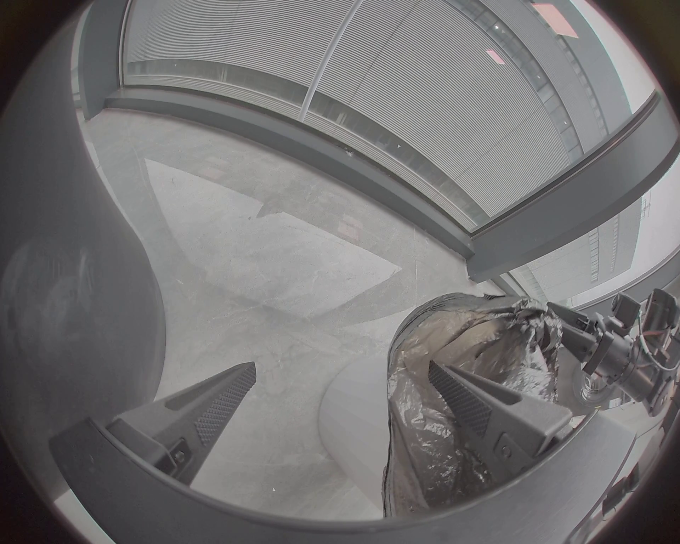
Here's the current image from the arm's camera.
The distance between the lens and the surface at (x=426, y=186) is 48.1cm.
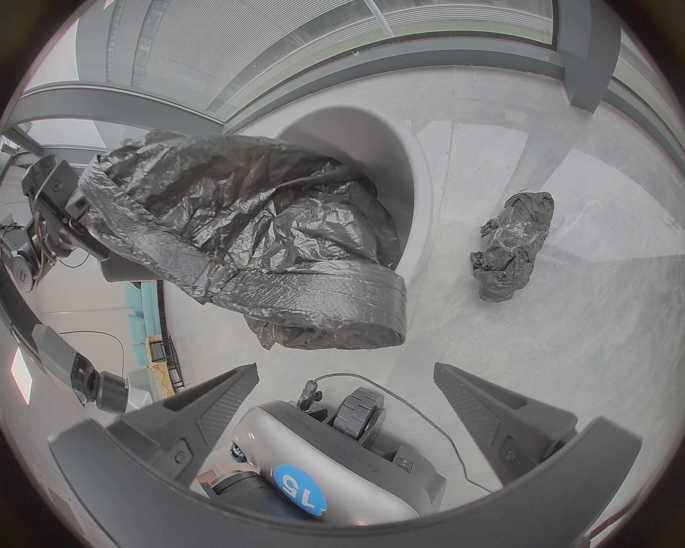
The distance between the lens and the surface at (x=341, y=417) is 27.8cm.
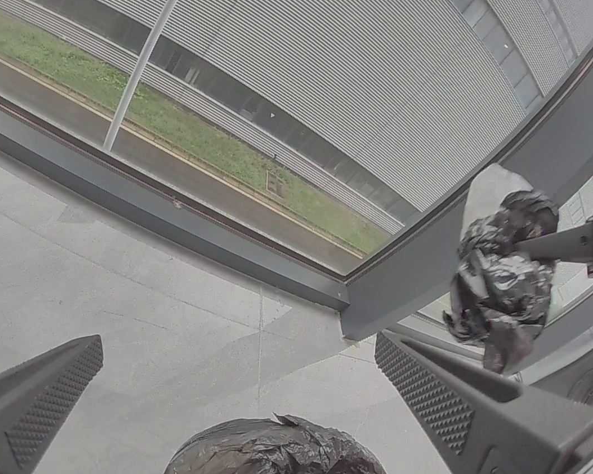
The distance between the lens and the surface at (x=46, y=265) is 36.0cm.
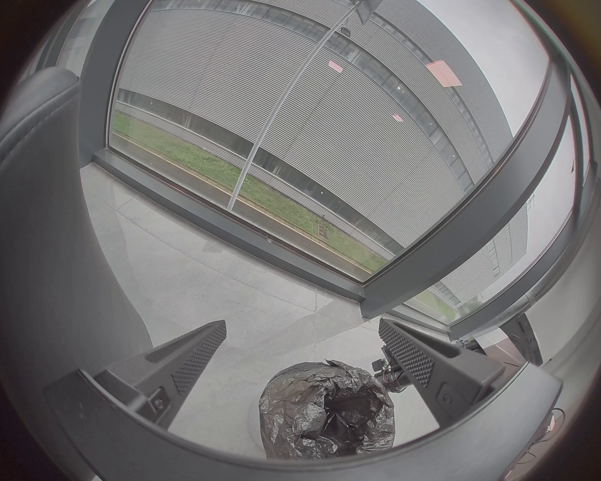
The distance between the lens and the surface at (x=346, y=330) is 59.1cm.
